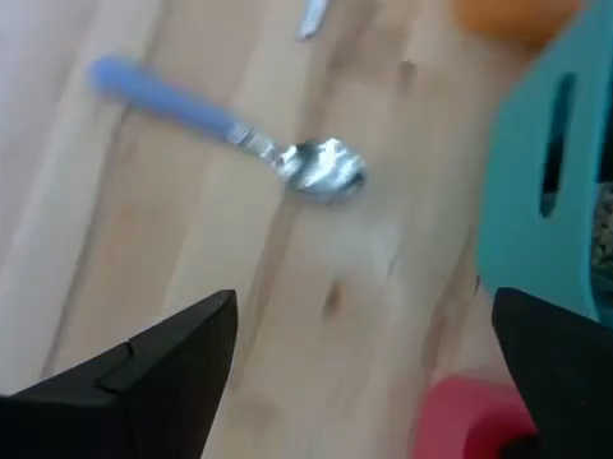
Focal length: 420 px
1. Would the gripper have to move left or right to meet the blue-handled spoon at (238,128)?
left
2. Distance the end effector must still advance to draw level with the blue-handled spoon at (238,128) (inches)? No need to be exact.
6
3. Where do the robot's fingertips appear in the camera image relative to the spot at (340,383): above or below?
above
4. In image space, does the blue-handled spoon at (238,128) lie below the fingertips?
no
